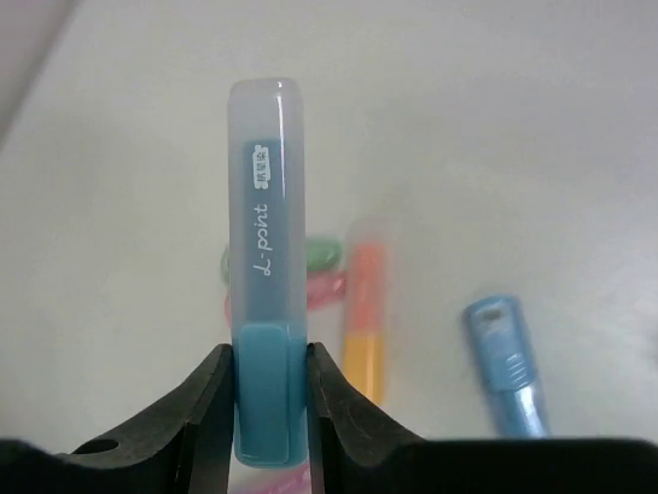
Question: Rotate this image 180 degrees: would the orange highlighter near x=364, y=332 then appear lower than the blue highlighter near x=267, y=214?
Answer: No

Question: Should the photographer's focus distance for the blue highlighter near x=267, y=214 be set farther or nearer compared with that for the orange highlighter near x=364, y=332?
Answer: Nearer

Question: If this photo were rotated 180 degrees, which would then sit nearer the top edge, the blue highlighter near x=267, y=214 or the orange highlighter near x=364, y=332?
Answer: The orange highlighter

